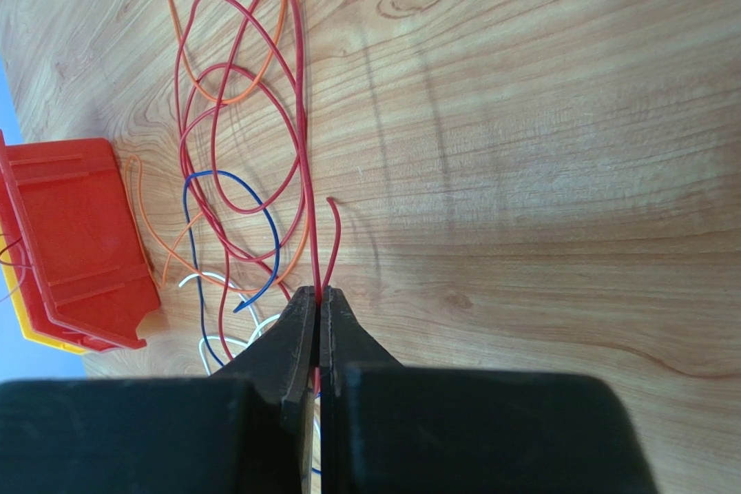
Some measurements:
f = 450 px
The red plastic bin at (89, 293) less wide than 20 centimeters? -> Yes.
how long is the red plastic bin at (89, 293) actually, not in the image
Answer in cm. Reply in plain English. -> Roughly 18.1 centimeters.
